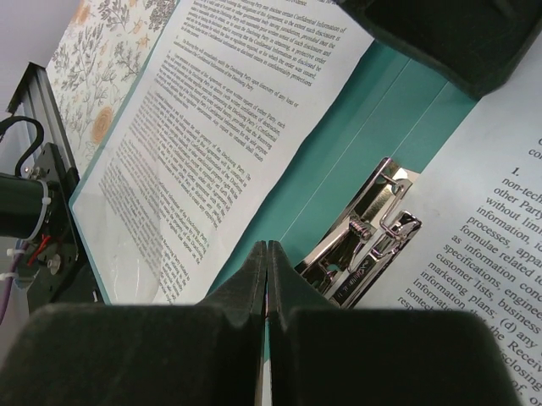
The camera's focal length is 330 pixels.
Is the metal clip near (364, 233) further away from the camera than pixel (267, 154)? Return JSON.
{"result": false}
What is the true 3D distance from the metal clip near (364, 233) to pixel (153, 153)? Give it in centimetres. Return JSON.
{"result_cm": 18.7}
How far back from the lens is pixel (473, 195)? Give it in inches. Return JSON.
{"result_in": 4.8}
